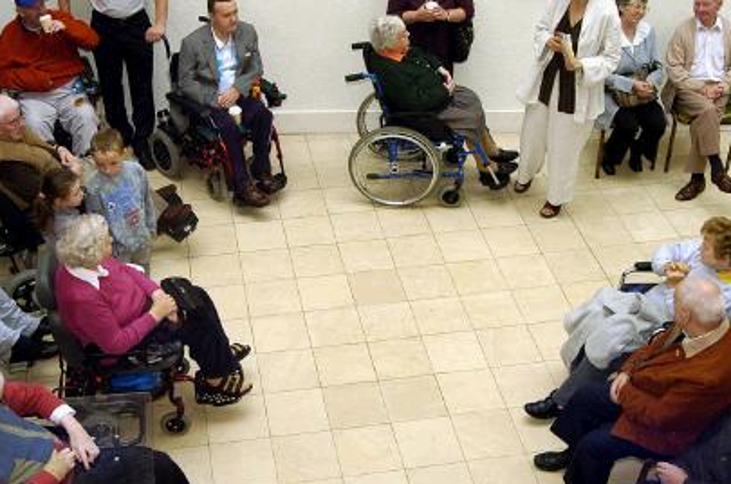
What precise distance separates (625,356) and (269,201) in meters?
2.83

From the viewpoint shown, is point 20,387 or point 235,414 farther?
point 235,414

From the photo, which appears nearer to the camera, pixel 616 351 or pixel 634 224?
pixel 616 351

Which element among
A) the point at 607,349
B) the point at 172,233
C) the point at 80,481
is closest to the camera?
the point at 80,481

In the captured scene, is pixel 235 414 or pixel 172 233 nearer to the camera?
pixel 235 414

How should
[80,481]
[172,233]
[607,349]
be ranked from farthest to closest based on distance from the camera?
[172,233] → [607,349] → [80,481]

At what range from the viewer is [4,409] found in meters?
3.64

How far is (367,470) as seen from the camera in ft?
15.1

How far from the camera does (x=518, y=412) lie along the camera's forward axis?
4.94 m

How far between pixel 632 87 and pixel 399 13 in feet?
5.28

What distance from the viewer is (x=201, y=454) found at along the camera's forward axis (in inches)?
183

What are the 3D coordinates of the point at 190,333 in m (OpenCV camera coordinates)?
(-0.82, 0.43, 4.57)

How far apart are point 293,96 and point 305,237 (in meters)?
1.44

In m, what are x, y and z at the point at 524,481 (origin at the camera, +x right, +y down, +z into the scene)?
(0.72, 1.09, 4.58)

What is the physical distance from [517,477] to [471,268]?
1644 mm

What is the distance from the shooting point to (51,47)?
244 inches

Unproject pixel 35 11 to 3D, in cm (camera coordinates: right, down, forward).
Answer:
(-206, -143, 598)

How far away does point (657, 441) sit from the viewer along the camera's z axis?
404 centimetres

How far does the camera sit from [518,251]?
241 inches

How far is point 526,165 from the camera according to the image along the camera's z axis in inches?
256

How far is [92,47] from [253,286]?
202 cm

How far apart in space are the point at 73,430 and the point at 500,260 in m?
3.05

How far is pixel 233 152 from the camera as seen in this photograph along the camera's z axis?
6191mm
